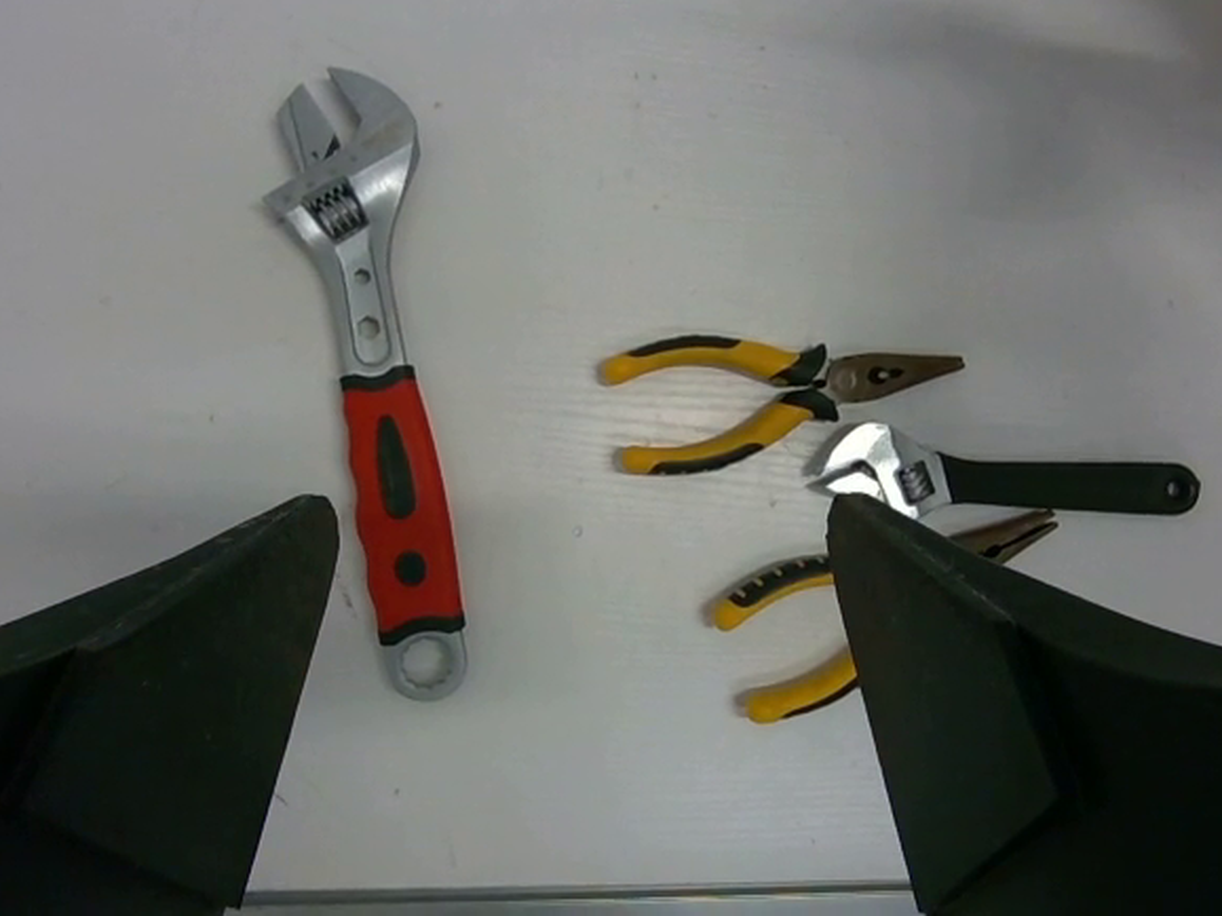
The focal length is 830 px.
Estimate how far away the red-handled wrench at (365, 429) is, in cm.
33.0
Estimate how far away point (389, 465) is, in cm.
32.0
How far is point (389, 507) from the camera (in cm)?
31.9
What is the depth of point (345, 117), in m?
0.334
